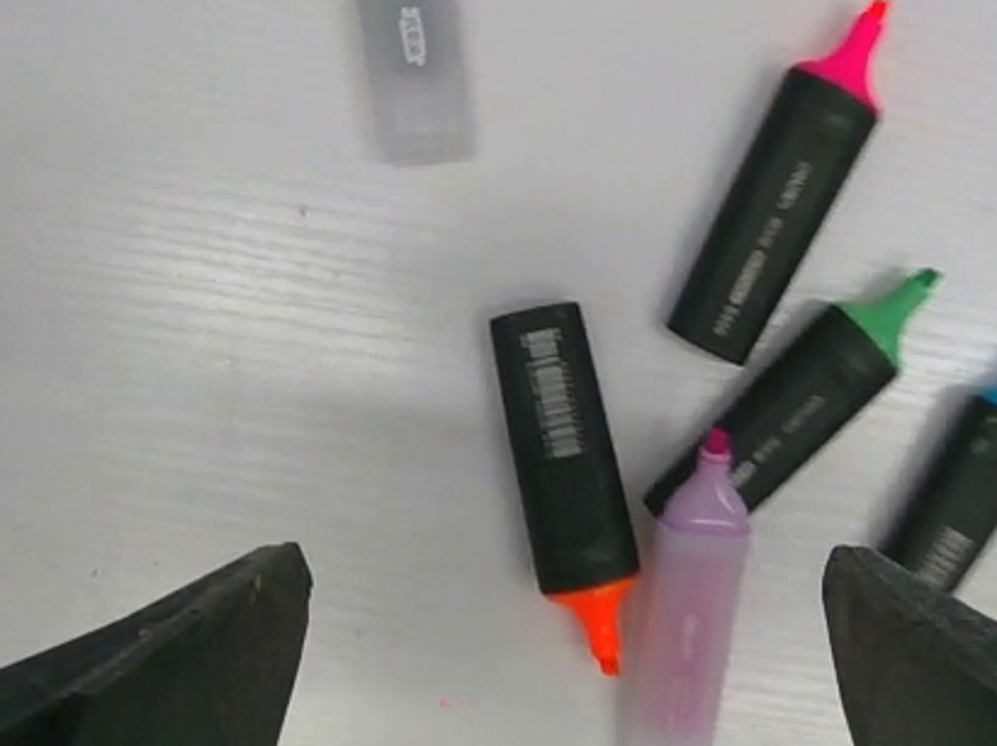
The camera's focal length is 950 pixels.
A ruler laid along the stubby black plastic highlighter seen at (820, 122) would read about 10cm.
